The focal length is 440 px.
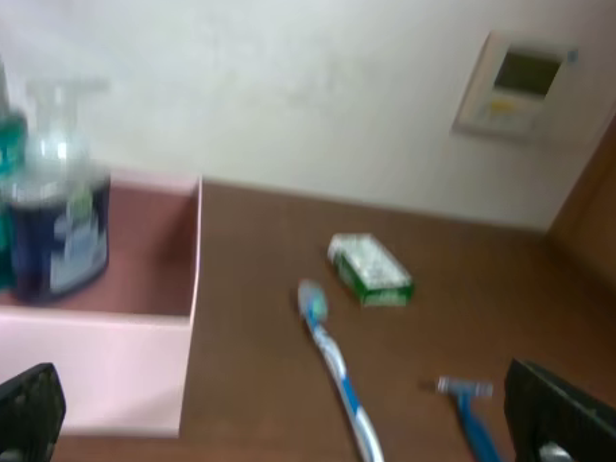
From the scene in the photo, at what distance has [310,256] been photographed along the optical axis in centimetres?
49.5

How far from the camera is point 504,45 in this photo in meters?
0.58

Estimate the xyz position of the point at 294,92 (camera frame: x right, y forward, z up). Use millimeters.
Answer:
(-19, 574, 183)

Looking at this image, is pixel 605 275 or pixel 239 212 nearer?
pixel 239 212

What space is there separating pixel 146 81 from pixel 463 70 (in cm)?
41.5

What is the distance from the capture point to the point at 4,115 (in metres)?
0.29

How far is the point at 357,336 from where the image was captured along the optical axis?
0.39 m

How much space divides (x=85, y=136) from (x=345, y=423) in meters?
0.48

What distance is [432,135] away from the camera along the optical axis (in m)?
0.64

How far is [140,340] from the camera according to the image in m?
0.22

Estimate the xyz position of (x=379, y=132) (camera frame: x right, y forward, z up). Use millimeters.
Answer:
(99, 622, 138)

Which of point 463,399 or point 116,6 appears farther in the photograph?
point 116,6

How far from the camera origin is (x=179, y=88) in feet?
1.80

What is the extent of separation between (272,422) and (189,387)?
2.44 inches

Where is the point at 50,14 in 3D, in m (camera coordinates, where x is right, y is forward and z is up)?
(-0.301, 0.483, 0.255)

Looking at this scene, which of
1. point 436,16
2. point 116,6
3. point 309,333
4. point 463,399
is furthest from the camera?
point 436,16

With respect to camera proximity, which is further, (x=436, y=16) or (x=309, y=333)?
(x=436, y=16)

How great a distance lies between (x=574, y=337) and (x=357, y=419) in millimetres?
308

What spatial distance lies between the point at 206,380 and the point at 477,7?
1.774 ft

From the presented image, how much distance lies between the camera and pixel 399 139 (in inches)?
24.85

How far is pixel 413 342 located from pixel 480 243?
295mm

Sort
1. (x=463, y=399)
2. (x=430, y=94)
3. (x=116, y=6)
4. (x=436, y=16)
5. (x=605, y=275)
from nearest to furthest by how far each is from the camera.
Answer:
(x=463, y=399) < (x=116, y=6) < (x=436, y=16) < (x=430, y=94) < (x=605, y=275)

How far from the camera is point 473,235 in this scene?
2.196ft
